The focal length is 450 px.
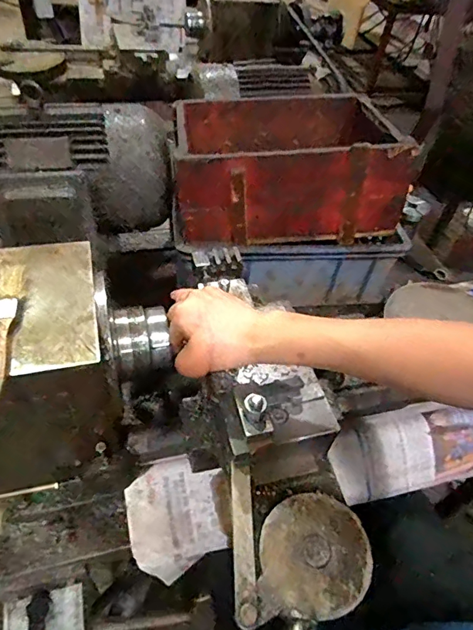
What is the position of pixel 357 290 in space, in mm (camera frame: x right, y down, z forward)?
(232, -47, 863)

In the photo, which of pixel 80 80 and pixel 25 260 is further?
pixel 80 80

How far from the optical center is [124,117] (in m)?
0.678

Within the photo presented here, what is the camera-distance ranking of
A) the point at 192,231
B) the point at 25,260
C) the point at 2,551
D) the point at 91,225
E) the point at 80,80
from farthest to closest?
the point at 80,80 > the point at 192,231 > the point at 91,225 > the point at 2,551 > the point at 25,260

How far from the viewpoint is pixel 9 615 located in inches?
21.23

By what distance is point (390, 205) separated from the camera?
73.7 centimetres

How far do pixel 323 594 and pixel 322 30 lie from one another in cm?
143.0

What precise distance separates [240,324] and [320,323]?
0.072 m

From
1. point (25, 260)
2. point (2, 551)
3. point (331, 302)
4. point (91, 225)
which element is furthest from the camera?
point (331, 302)

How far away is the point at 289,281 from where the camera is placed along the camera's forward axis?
0.801m

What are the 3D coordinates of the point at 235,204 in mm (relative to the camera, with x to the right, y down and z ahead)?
(-2, -169, 688)

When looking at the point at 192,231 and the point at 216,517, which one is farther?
the point at 192,231

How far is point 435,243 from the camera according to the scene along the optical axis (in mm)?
2372

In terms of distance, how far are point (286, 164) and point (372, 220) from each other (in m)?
0.181

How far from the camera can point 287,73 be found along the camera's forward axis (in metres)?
0.992

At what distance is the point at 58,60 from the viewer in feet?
3.910

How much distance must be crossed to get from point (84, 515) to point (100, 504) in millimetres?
23

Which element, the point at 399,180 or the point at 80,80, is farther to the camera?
the point at 80,80

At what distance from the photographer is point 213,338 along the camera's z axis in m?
0.408

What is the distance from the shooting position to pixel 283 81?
0.989 metres

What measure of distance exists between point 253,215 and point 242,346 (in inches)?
14.46

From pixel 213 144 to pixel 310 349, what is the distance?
0.579 metres

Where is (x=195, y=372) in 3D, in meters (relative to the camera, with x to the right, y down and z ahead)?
(-0.039, 0.055, 0.433)
